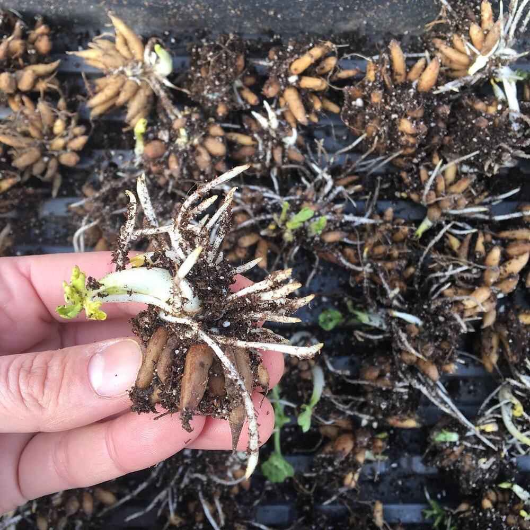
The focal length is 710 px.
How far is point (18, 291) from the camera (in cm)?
20.2
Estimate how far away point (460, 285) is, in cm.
22.5
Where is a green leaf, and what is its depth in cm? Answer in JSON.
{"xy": [79, 298], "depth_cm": 16.2}
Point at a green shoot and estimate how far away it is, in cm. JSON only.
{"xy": [120, 291], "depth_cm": 17.0}
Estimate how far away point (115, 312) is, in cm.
20.9
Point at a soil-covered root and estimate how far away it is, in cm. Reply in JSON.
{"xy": [193, 303], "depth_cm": 17.2}
